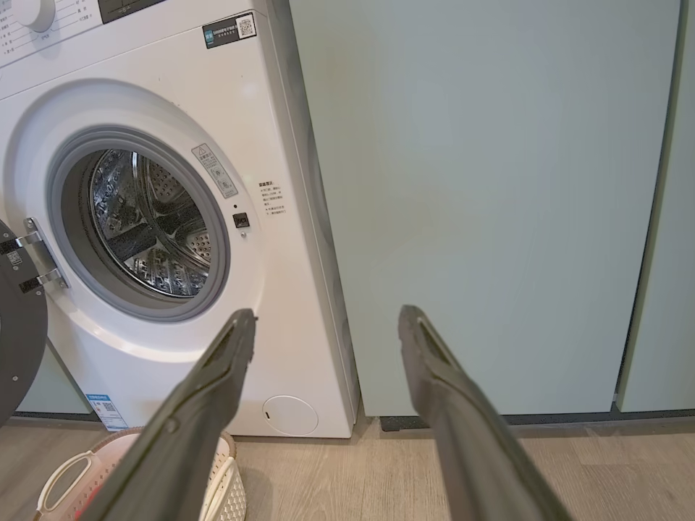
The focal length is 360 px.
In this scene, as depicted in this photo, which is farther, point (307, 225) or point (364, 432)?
point (364, 432)

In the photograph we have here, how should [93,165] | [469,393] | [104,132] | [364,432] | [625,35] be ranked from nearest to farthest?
[469,393], [625,35], [104,132], [93,165], [364,432]

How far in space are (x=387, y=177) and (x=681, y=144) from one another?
34.9 centimetres

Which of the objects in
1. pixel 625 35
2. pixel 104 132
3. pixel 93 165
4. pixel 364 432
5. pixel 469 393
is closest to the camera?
pixel 469 393

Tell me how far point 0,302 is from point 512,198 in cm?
79.7

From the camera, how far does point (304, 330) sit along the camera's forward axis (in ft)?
1.932

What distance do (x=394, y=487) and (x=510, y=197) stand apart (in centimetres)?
51.7

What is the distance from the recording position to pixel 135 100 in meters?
0.471

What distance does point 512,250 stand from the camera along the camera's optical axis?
50.4 centimetres

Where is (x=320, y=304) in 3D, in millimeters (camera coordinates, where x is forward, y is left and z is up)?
(564, 44, -71)

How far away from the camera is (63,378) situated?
73.8 cm

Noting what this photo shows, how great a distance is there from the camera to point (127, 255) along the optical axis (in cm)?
69.2

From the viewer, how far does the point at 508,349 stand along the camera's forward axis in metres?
0.572

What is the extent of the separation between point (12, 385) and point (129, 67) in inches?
21.89

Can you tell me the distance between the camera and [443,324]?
1.850 ft

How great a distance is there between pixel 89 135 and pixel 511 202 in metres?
0.616

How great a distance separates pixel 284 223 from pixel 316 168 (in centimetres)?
9.2

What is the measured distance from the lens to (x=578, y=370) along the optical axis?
57.8 cm

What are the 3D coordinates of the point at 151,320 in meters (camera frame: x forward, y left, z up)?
(0.649, 0.374, -0.117)

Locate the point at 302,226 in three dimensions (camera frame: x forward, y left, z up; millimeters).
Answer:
(510, 66, 48)

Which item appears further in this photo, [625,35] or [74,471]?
[74,471]

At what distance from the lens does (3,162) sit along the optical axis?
1.713ft

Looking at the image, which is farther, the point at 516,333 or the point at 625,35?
the point at 516,333
